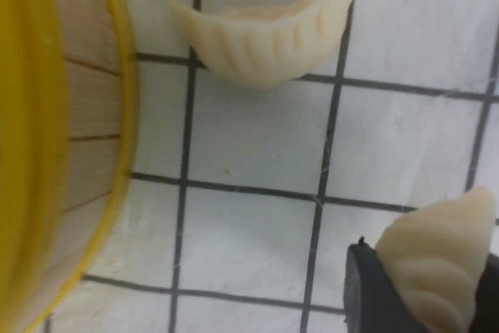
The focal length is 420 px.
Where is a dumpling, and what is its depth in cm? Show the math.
Location: (258, 44)
Edge pixels: (193, 45), (338, 43)
Apparent size = √((338 − 193)² + (45 − 43)²) = 145 px
Physical size ≈ 4.9 cm
Distance from the camera = focal length × physical size / apparent size = 420 × 4.9 / 145 = 14.2 cm
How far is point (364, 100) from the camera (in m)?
0.143
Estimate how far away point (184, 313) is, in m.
0.160
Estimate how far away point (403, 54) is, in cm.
14.0
